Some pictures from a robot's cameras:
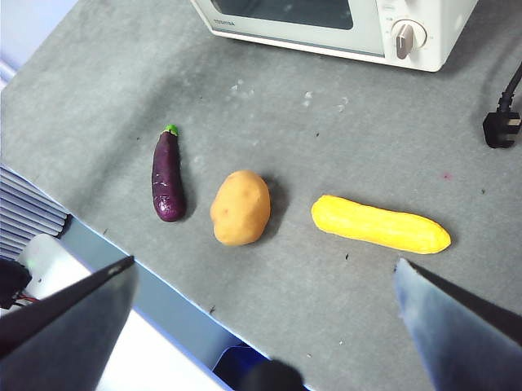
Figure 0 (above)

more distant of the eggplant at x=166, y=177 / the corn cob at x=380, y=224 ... the eggplant
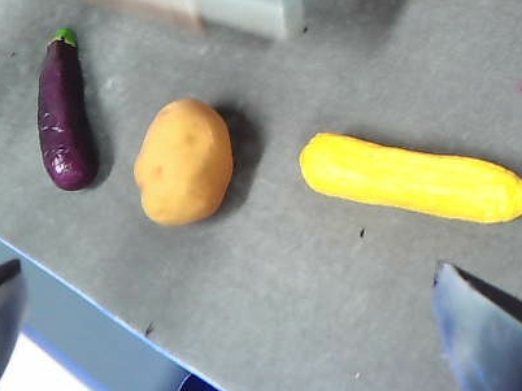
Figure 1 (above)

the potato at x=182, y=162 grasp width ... 2.6 inches
